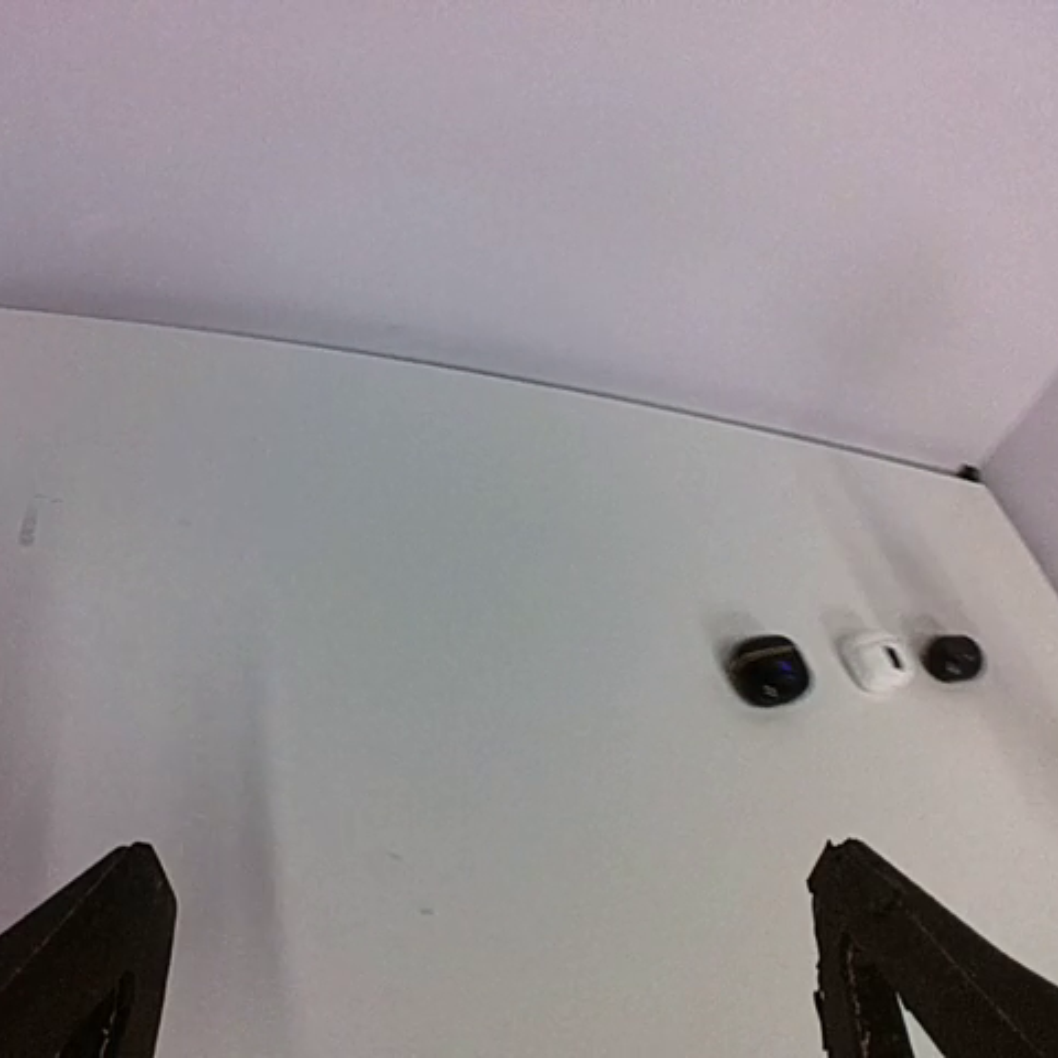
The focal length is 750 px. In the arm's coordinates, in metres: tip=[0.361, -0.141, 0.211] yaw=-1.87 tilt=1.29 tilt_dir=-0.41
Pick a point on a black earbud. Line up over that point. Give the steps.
Black earbud: pixel (765, 666)
Spot straight below the gripper: (286, 1040)
Offset right in the image ≈ 0.239 m
Offset up in the image ≈ 0.212 m
Image right, in the arm's axes = (cos(yaw), sin(yaw)) = (cos(-1.87), sin(-1.87)) = (-0.295, -0.956)
Image up, in the arm's axes = (-sin(yaw), cos(yaw)) = (0.956, -0.295)
Move = offset right × image right + offset up × image up = 0.239 × (-0.295, -0.956) + 0.212 × (0.956, -0.295) = (0.132, -0.291) m
New position = tip + move = (0.361, -0.141) + (0.132, -0.291) = (0.493, -0.432) m
Distance to move = √(0.132² + (-0.291)²) = 0.320 m
Lined up before the move (within 0.02 m)? 0.320 ≥ 0.02, so no
